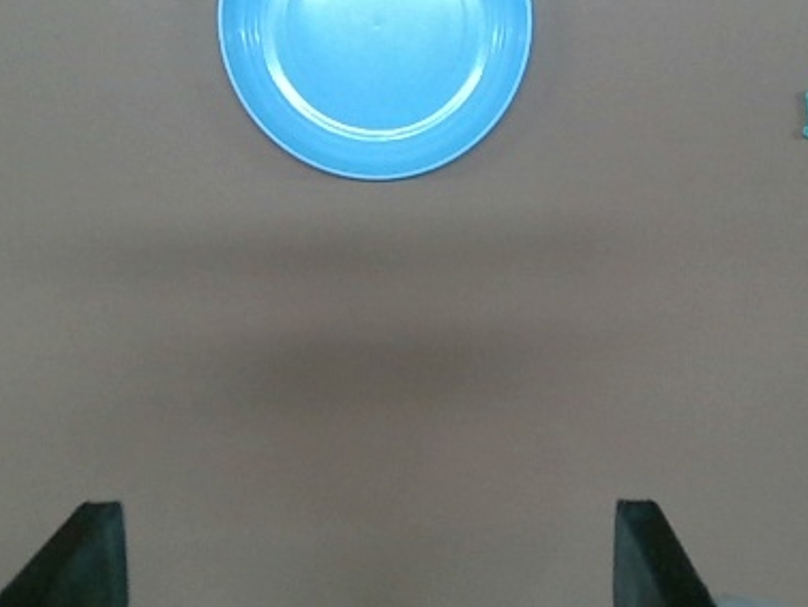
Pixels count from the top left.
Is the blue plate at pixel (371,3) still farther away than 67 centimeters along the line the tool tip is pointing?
nope
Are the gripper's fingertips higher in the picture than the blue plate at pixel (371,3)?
nope
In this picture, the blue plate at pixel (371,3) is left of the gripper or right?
left
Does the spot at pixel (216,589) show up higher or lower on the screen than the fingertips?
lower
